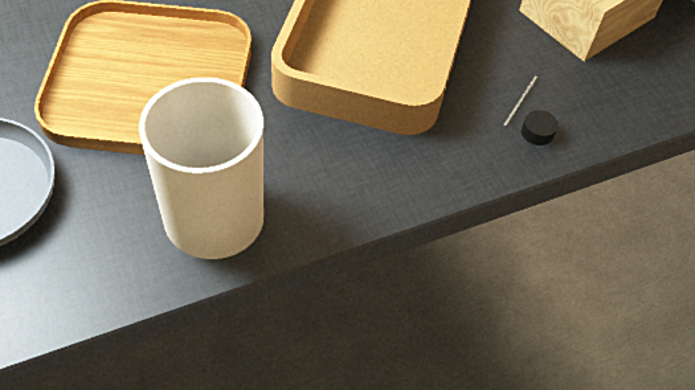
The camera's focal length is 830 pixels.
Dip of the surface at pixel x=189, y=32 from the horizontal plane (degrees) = 0°
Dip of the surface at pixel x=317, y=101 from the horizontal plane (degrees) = 90°
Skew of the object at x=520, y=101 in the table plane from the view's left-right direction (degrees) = 60°
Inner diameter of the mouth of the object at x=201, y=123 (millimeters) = 71 millimetres
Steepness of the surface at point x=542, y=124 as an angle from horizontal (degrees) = 0°
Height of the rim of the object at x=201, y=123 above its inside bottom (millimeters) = 101 millimetres
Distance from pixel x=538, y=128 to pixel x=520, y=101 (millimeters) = 39 millimetres
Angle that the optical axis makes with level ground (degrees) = 54°
